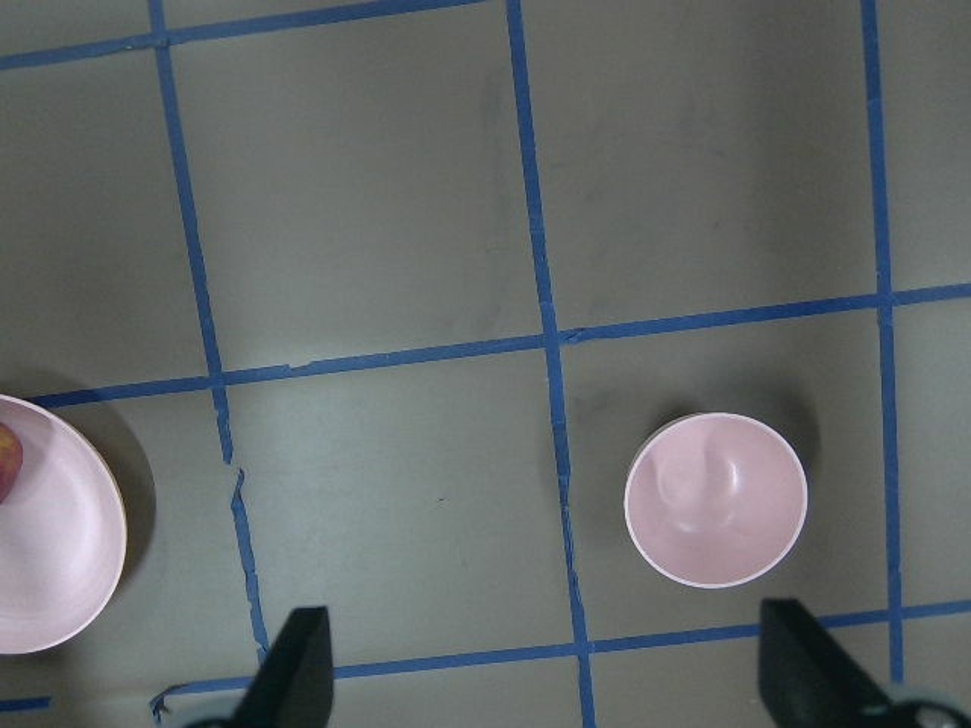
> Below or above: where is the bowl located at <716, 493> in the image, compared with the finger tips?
In the image, the bowl located at <716, 493> is above the finger tips.
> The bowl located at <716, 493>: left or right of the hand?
It's right for the bowl located at <716, 493>.
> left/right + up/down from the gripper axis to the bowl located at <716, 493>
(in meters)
Go 0.152 m to the right and 0.072 m down.
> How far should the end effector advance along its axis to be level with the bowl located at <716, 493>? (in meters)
About 0.352 m, forward only.
